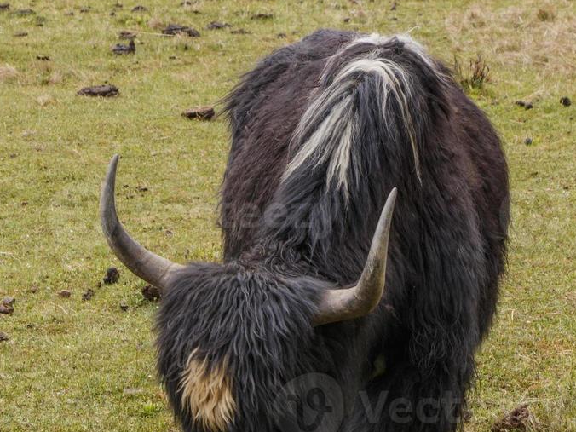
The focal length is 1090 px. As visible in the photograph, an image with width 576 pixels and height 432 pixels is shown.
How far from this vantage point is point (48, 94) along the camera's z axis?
12.4 m

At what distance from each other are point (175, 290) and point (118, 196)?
5.87 metres

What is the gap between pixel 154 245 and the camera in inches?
329

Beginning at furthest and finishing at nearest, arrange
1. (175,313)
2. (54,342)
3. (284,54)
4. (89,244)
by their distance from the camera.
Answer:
(89,244) > (54,342) > (284,54) > (175,313)

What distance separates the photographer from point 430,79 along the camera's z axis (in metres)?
4.69

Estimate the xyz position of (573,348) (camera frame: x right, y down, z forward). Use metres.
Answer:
(1.74, 0.81, 6.53)

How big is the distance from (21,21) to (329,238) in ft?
38.6

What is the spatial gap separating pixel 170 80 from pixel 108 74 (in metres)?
0.78

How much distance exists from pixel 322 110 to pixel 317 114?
26mm

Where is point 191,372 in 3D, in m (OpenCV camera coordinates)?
(-0.32, 0.53, 3.66)

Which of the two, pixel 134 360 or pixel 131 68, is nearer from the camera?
pixel 134 360

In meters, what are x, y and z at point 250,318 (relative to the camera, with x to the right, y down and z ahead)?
(-0.12, 0.34, 3.59)

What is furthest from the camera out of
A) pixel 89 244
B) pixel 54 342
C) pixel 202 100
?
pixel 202 100

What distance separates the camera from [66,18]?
14.9 m

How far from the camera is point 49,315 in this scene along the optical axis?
729 cm

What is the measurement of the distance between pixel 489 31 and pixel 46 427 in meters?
9.74

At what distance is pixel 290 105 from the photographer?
491 centimetres

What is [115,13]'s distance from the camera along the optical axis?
595 inches

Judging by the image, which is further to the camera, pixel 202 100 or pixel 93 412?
pixel 202 100

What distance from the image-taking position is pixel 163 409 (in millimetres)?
5918

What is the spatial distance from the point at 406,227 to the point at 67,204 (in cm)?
578

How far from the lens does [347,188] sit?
3.99 metres

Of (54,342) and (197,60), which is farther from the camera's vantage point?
(197,60)
